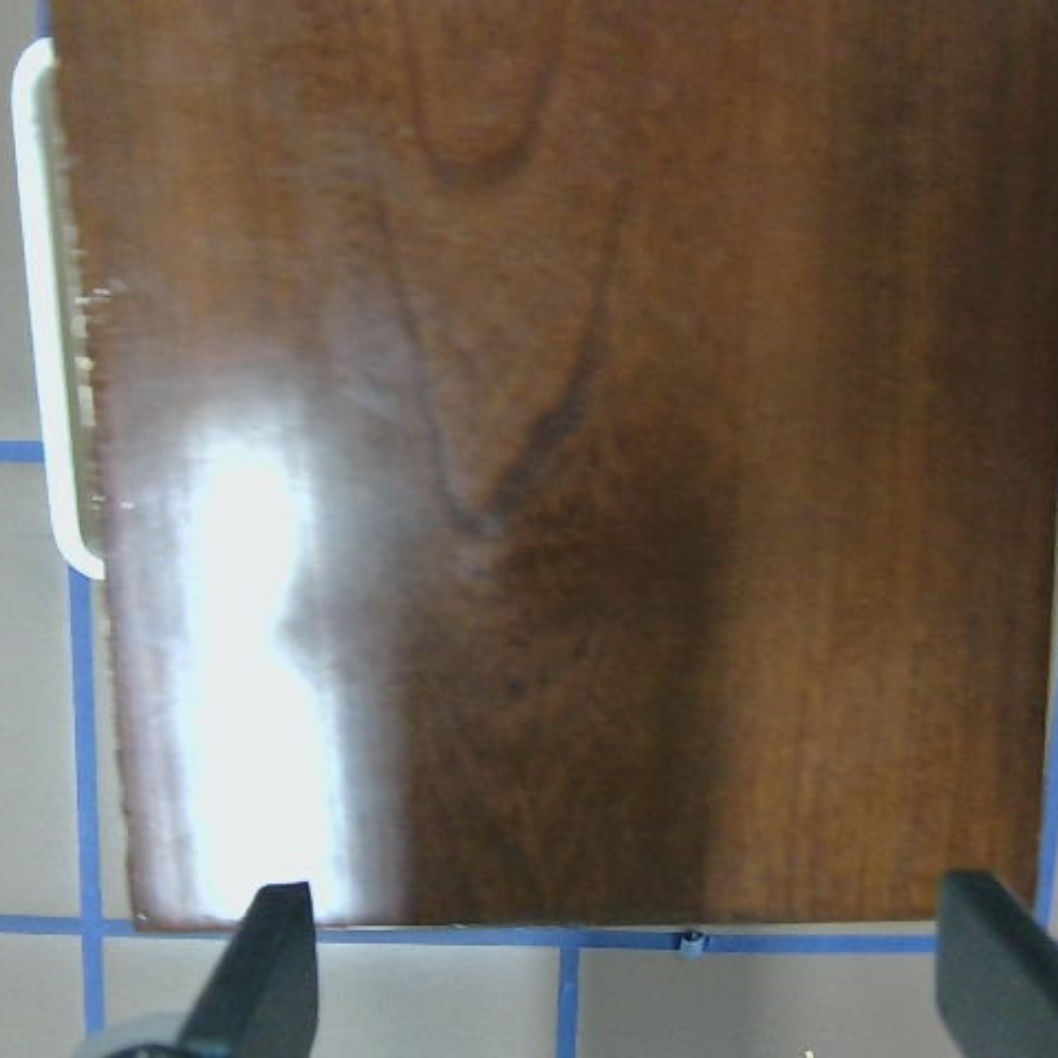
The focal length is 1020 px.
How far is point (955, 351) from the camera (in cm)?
27.2
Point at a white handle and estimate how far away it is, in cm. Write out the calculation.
Position in the image: (31, 98)
Opposite edges: (28, 48), (78, 568)
Apparent size = √((78 - 28)² + (568 - 48)²) = 522 px
Actual size ≈ 15.7 cm
Depth = focal length × actual size / apparent size = 1020 × 15.7 / 522 = 30.7 cm
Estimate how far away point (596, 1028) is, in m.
0.53
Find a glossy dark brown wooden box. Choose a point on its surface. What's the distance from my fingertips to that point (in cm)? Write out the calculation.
Where the fingertips would meet: at (618, 899), depth ≈ 16.0 cm
Glossy dark brown wooden box: at (580, 373), depth ≈ 27.0 cm
Forward = object depth - fingertip depth = 27.0 - 16.0 = 11.0 cm
Right of the fingertips ≈ -0.2 cm
Down from the fingertips ≈ -10.0 cm
Total distance = √(forward² + right² + down²) = √(11.0² + (-0.2)² + (-10.0)²) = 14.9 cm
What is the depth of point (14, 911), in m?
0.51
